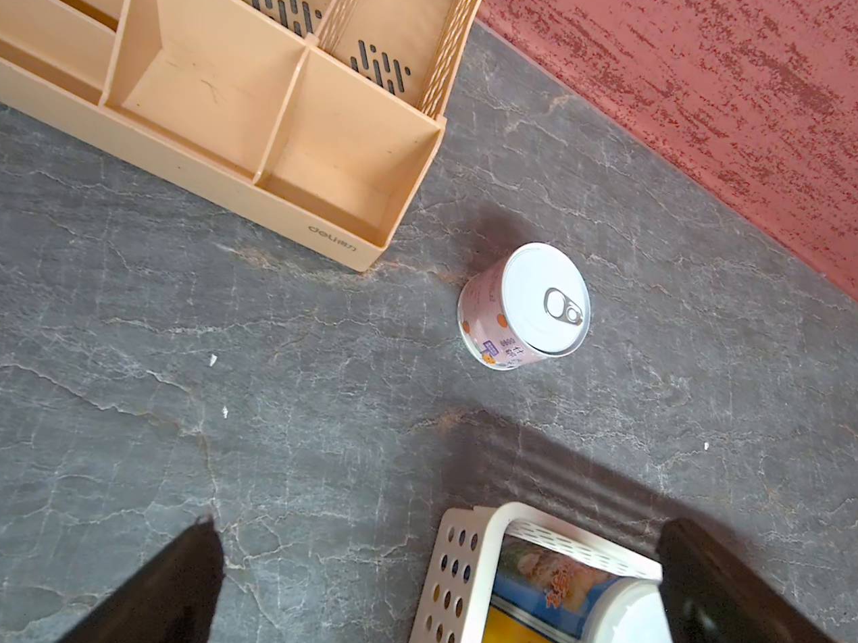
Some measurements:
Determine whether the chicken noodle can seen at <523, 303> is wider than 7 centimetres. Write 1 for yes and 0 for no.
1
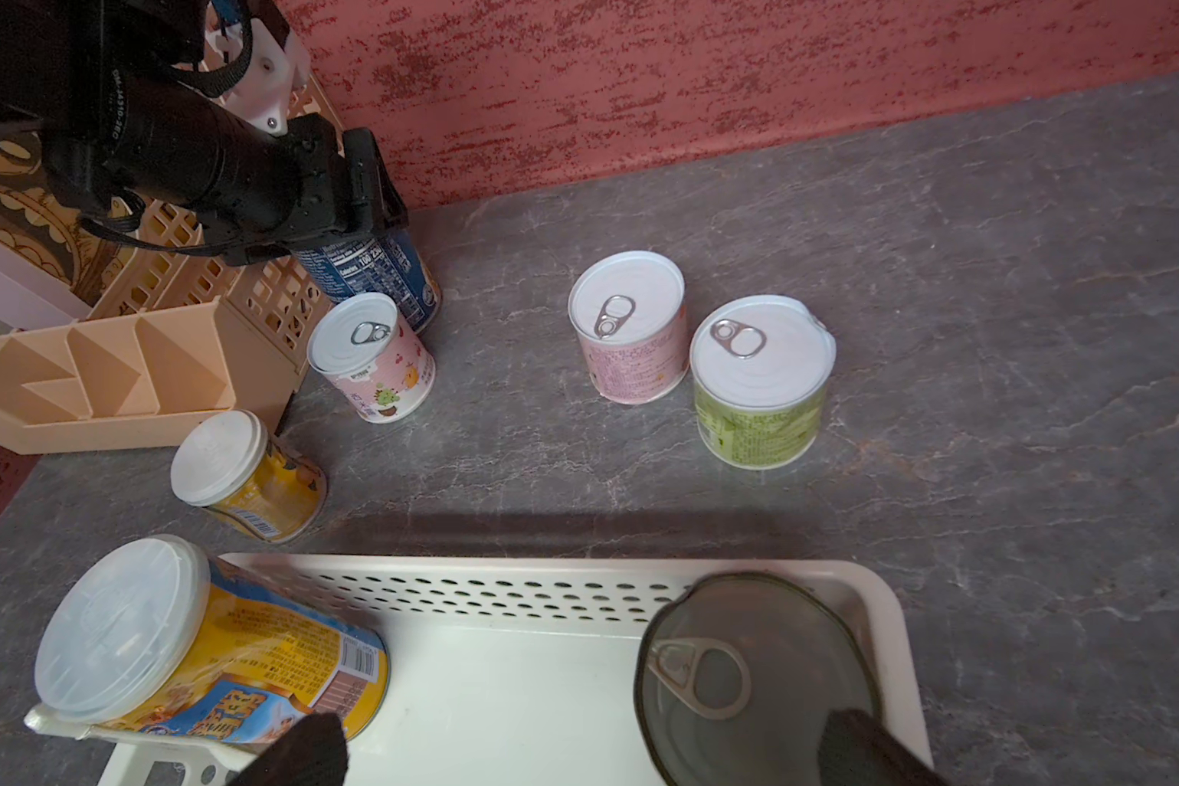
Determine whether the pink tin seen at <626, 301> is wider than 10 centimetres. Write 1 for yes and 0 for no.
0
